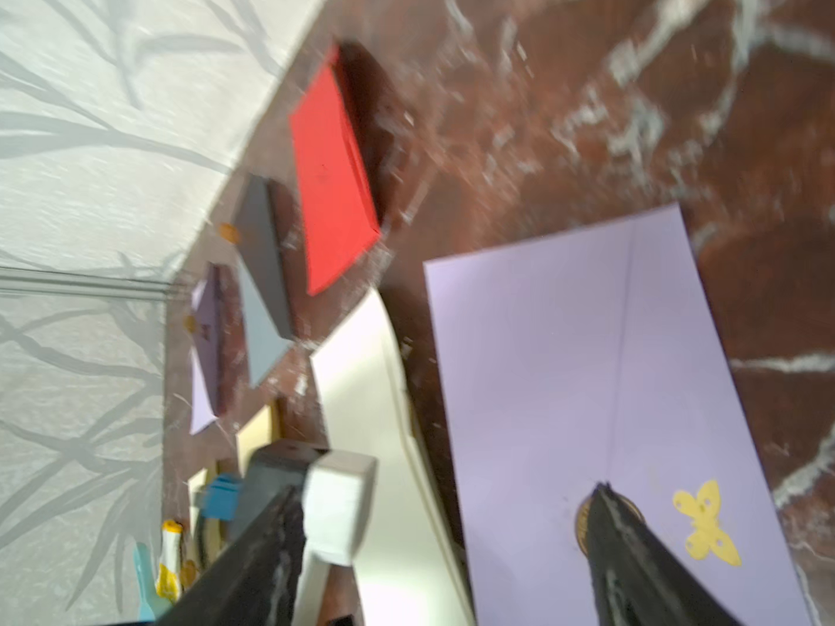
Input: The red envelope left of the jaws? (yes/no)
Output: yes
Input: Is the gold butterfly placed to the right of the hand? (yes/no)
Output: yes
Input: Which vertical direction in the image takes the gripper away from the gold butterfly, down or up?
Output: up
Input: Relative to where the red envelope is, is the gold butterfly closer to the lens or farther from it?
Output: closer
